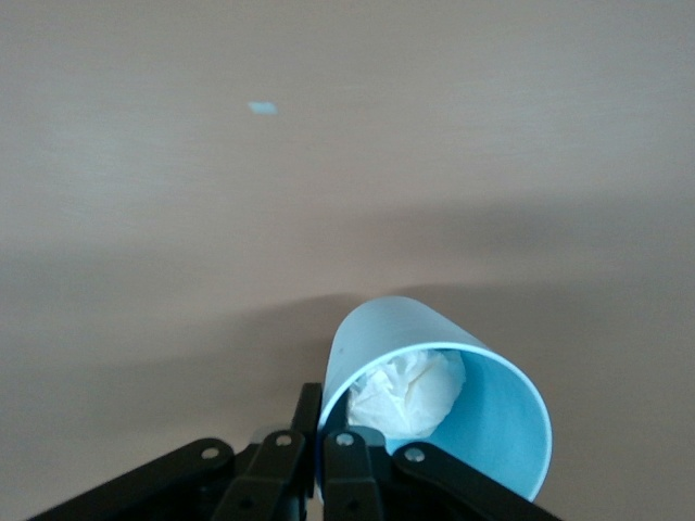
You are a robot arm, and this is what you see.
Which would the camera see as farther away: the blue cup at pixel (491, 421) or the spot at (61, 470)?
The spot at (61, 470).

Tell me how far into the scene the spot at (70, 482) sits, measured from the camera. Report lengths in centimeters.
Approximately 24.6 cm.

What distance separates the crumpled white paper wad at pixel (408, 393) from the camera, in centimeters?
Approximately 17.6 cm.

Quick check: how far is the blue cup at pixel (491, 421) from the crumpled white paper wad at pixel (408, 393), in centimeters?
Approximately 3.6 cm.

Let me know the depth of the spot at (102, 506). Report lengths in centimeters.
Approximately 9.2 cm.

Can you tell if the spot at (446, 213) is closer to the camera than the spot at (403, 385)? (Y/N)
N.

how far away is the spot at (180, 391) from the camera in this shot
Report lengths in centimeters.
Approximately 24.2 cm.

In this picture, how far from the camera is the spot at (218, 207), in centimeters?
Approximately 22.6 cm.

